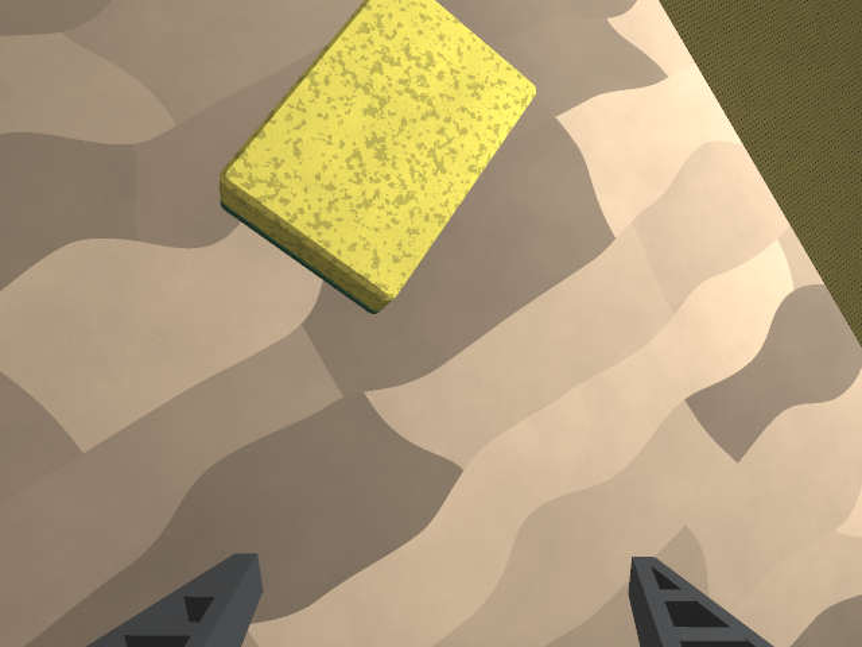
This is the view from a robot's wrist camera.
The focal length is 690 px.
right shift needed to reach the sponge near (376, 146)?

no

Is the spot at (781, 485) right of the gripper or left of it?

right

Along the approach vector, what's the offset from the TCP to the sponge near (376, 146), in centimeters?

13.9 cm

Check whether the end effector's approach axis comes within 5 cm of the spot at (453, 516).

no

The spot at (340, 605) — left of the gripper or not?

yes

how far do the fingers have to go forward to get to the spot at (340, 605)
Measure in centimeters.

7.9 cm

